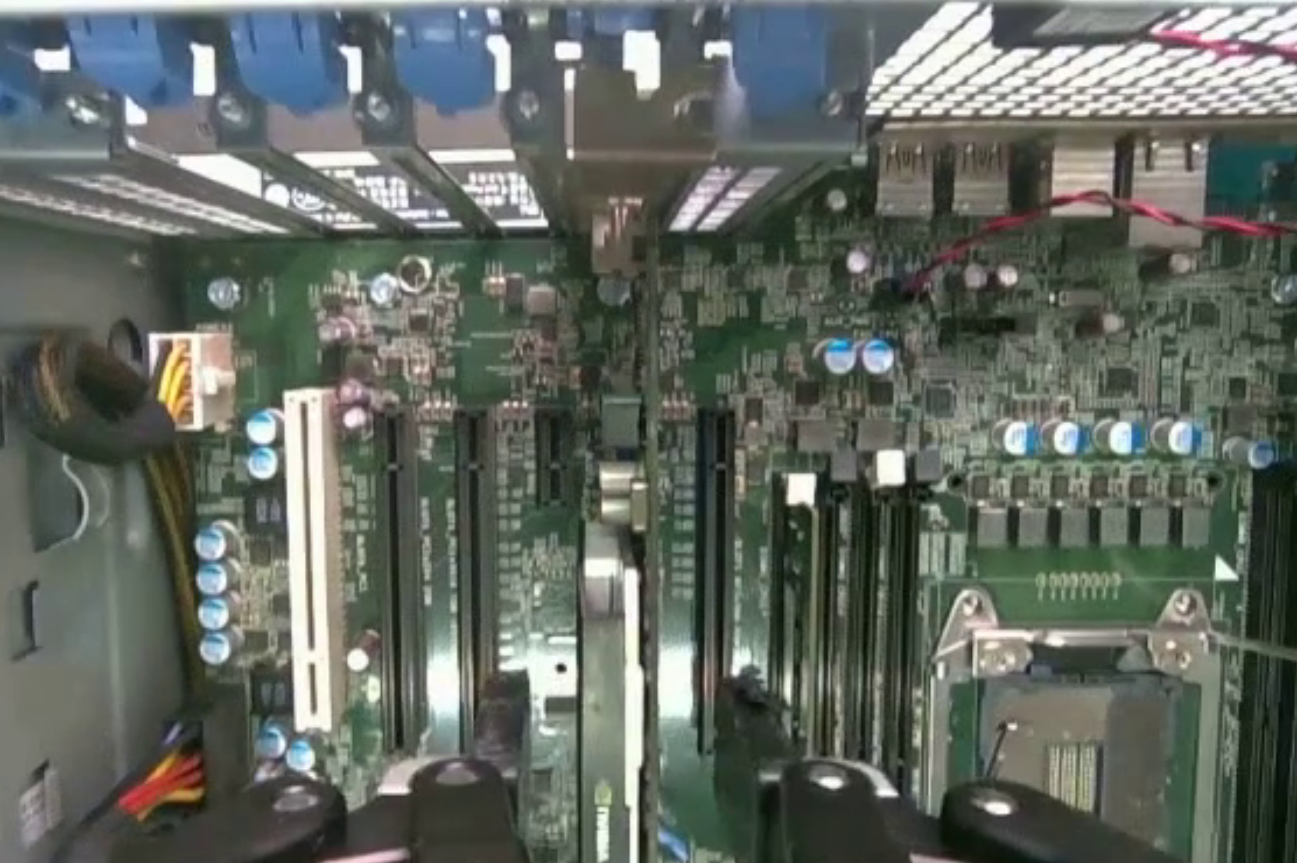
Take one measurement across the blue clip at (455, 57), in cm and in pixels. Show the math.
Physical size ≈ 1.2 cm
Edges: (398, 64), (491, 54)
Apparent size = √((491 - 398)² + (64 - 54)²) = 94 px
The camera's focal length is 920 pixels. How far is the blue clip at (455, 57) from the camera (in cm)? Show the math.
Depth = focal length × physical size / apparent size = 920 × 1.2 / 94 = 11.7 cm
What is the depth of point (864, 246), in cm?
23.0
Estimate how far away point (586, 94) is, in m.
0.124
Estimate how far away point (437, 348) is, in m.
0.236
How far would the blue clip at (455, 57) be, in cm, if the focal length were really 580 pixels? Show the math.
Depth = focal length × physical size / apparent size = 580 × 1.2 / 94 = 7.4 cm
